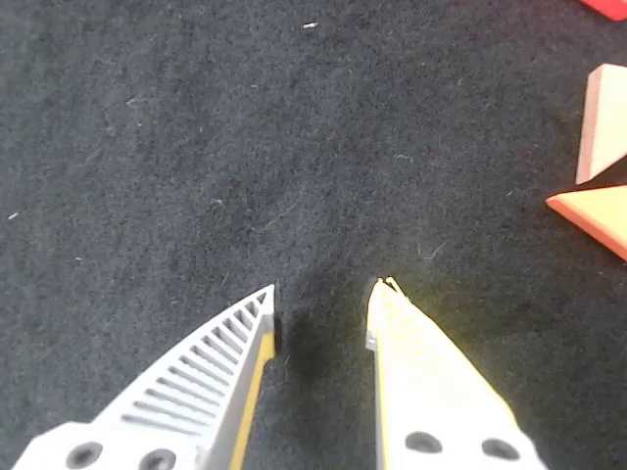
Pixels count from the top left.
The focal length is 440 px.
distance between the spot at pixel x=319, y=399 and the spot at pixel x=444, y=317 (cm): 4
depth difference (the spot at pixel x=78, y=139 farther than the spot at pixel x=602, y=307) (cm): 2
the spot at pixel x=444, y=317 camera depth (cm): 13
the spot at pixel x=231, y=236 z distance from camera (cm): 14
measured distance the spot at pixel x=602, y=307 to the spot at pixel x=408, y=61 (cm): 9
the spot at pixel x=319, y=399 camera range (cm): 13
